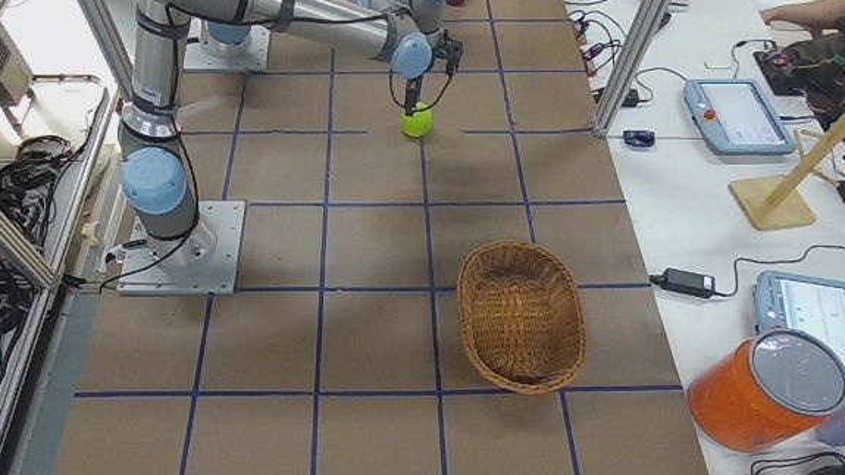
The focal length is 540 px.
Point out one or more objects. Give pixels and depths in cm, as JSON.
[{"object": "black laptop charger", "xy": [698, 284], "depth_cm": 125.4}, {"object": "blue teach pendant", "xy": [732, 118], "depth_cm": 151.5}, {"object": "grey electronics box", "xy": [3, 77], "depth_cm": 220.8}, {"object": "aluminium frame post", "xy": [656, 2], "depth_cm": 110.3}, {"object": "orange bucket", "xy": [773, 387], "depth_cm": 92.0}, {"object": "wooden stand", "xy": [781, 200], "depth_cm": 136.3}]
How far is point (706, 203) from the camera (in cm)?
139.6
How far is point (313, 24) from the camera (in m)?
0.868
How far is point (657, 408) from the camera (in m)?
1.040
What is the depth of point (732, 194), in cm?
139.9
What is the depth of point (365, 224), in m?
1.269
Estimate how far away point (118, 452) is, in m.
1.007
